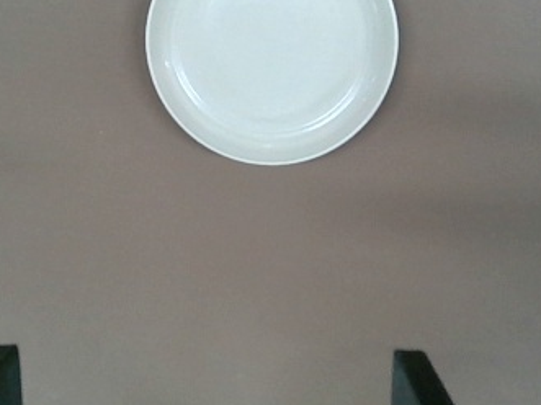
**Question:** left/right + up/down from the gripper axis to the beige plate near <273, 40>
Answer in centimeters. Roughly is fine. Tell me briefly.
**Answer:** Move 3cm right and 9cm up.

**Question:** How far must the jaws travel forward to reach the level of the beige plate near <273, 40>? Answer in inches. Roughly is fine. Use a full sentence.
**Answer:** Along the tool axis, the beige plate near <273, 40> sits beyond the tool tip by 14in.

